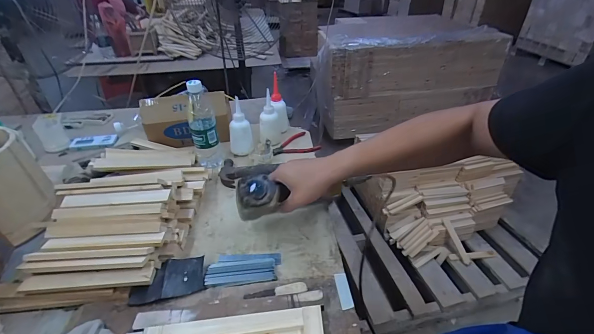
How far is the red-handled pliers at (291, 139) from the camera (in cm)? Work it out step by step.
Opposite edges: (272, 154), (321, 146)
Physical span across the line of sight: about 14.6 cm
Apparent span = sqrt((321 - 272)^2 + (154 - 146)^2) = 50 px
Focal length: about 300 px
Distance from the camera = focal length * physical span / apparent span = 300 * 14.6 / 50 = 87.6 cm
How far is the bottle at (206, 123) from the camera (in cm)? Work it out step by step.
Opposite edges: (194, 79), (210, 168)
Physical span across the line of sight: about 22.8 cm
Apparent span = sqrt((210 - 194)^2 + (168 - 79)^2) = 90 px
Distance from the camera = focal length * physical span / apparent span = 300 * 22.8 / 90 = 76.0 cm
